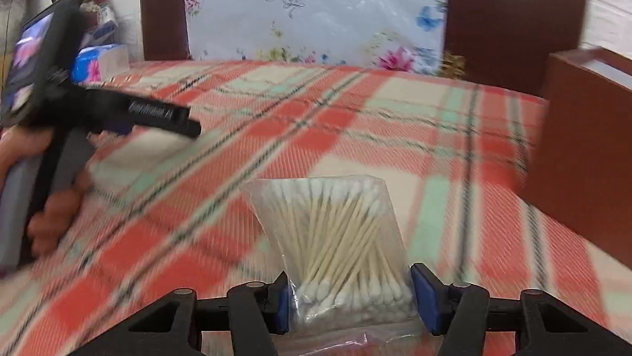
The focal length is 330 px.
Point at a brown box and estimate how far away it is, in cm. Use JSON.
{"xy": [625, 164], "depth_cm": 14.3}
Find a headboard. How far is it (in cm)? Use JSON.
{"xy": [513, 12], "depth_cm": 37.0}
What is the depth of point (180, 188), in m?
0.206
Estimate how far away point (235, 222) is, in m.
0.183
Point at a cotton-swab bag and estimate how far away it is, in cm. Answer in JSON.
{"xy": [335, 235], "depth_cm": 13.3}
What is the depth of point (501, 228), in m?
0.191
